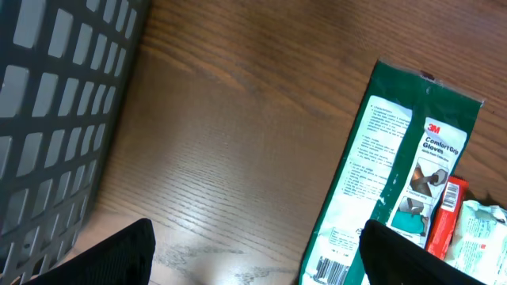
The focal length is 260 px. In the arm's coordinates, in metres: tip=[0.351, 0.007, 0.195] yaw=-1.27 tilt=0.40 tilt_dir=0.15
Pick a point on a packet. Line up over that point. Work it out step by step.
Packet: pixel (409, 135)
Where the gripper would land: (243, 160)
Gap right in the picture: about 0.186 m
Gap up in the picture: about 0.030 m
Picture right, in the arm's axes = (cos(yaw), sin(yaw)) = (cos(-1.27), sin(-1.27)) = (0.296, -0.955)
Picture up, in the arm's axes = (-sin(yaw), cos(yaw)) = (0.955, 0.296)
Move = gap right * picture right + gap up * picture up = 0.186 * (0.296, -0.955) + 0.030 * (0.955, 0.296) = (0.084, -0.169) m
Target = tip + move = (0.351, 0.007) + (0.084, -0.169) = (0.435, -0.162) m
Length of the move = sqrt(0.084^2 + (-0.169)^2) = 0.189 m
Lined up already (within 0.02 m)? 0.189 >= 0.02, so no
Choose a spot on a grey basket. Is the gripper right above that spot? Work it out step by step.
Grey basket: pixel (69, 39)
Where the gripper would land: (243, 160)
Gap right in the picture: about -0.107 m
Gap up in the picture: about 0.090 m
Picture right, in the arm's axes = (cos(yaw), sin(yaw)) = (cos(-1.27), sin(-1.27)) = (0.296, -0.955)
Picture up, in the arm's axes = (-sin(yaw), cos(yaw)) = (0.955, 0.296)
Move = gap right * picture right + gap up * picture up = -0.107 * (0.296, -0.955) + 0.090 * (0.955, 0.296) = (0.054, 0.129) m
Target = tip + move = (0.351, 0.007) + (0.054, 0.129) = (0.405, 0.136) m
Length of the move = sqrt(0.054^2 + 0.129^2) = 0.140 m
Lined up (within 0.02 m)? 0.140 >= 0.02, so no
